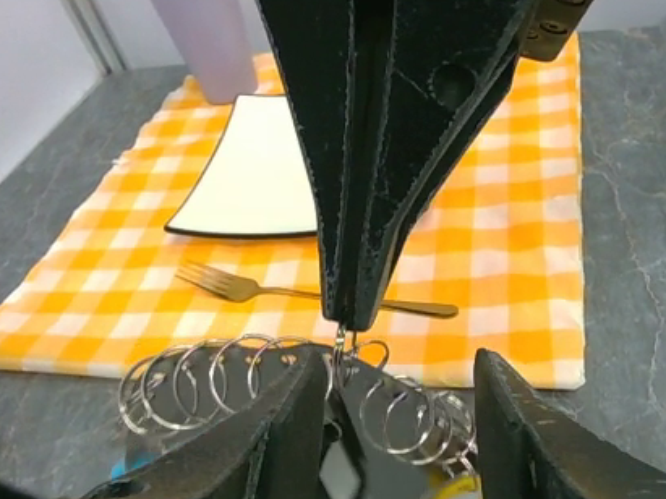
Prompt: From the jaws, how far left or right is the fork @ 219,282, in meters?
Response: left 0.138 m

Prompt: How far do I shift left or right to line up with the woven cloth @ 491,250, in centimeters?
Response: right 6.2 cm

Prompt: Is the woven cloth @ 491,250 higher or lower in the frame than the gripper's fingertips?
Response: higher

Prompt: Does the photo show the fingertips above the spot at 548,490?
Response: yes

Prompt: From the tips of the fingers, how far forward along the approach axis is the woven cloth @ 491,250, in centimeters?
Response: 22.8 cm

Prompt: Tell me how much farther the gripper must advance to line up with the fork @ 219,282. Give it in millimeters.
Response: 227 mm

